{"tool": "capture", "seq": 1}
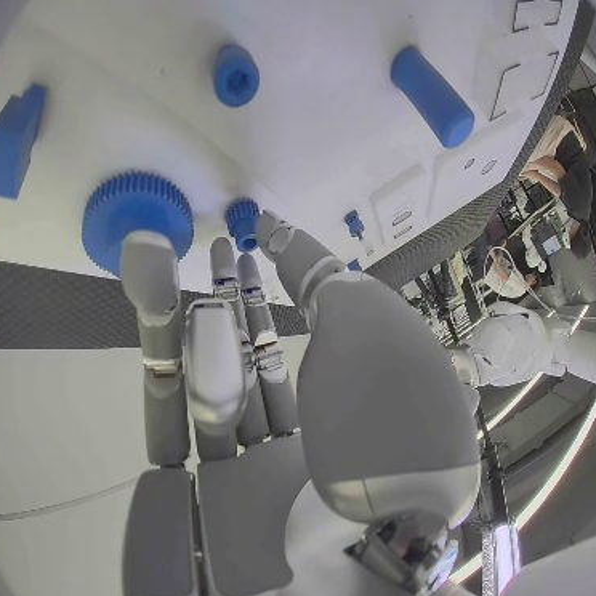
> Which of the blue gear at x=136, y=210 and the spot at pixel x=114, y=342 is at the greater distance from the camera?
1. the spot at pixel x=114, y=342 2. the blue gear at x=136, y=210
1. the spot at pixel x=114, y=342
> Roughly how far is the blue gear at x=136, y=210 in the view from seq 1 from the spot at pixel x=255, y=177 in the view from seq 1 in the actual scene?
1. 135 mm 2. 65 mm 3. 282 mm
2. 65 mm
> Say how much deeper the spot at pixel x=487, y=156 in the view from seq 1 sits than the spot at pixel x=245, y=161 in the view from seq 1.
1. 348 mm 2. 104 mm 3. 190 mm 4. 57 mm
4. 57 mm
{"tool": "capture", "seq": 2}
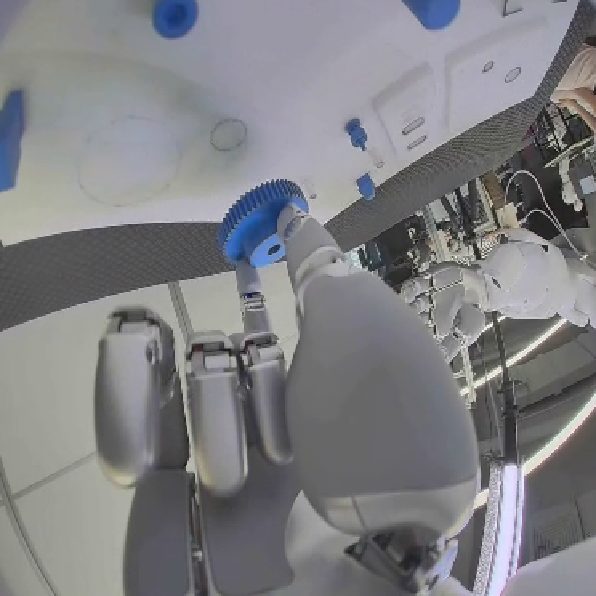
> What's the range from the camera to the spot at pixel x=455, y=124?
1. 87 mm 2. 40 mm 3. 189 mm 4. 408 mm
3. 189 mm
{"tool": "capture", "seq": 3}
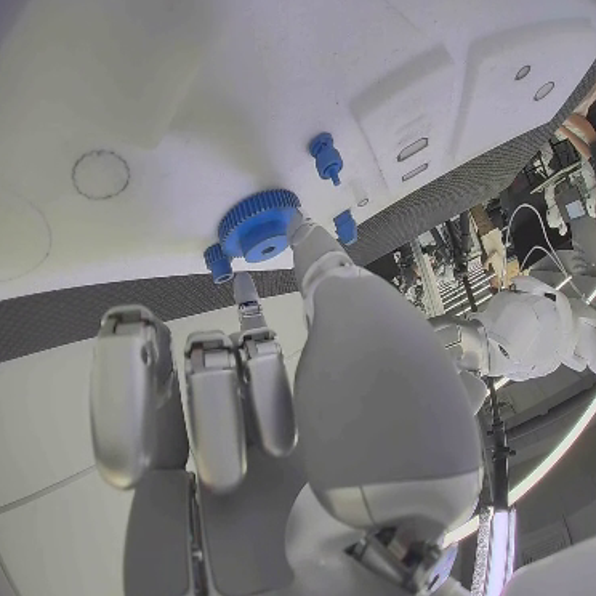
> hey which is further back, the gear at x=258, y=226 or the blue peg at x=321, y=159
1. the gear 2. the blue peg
1. the gear
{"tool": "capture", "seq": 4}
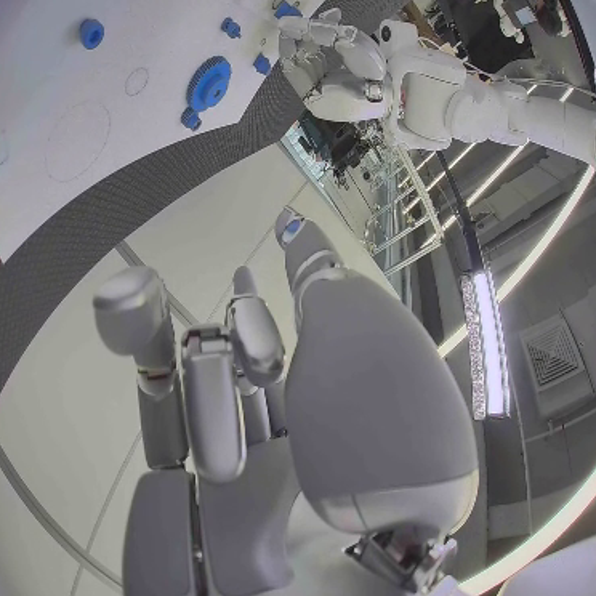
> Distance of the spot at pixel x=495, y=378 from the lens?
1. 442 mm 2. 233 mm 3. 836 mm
1. 442 mm
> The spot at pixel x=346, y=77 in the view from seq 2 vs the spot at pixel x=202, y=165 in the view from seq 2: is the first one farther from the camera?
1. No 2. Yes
1. No
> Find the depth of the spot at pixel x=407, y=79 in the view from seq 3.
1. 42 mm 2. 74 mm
2. 74 mm
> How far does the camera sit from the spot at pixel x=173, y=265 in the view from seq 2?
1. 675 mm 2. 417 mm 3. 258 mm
3. 258 mm
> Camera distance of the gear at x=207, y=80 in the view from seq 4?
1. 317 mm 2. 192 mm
2. 192 mm
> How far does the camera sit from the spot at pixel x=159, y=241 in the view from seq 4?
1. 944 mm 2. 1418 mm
1. 944 mm
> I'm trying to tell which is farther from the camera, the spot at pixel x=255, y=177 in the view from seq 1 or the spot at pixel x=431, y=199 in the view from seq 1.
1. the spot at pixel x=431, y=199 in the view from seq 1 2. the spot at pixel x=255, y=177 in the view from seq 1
1. the spot at pixel x=431, y=199 in the view from seq 1
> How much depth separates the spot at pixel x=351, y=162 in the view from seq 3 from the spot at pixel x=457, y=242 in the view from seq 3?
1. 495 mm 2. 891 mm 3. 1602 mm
1. 495 mm
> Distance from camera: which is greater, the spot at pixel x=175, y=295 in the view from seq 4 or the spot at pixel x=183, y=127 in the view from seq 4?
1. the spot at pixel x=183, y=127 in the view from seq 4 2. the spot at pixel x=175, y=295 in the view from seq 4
2. the spot at pixel x=175, y=295 in the view from seq 4
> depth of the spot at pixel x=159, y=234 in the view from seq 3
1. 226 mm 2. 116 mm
2. 116 mm
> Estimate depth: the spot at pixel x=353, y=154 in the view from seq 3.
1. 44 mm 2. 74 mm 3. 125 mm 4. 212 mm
3. 125 mm
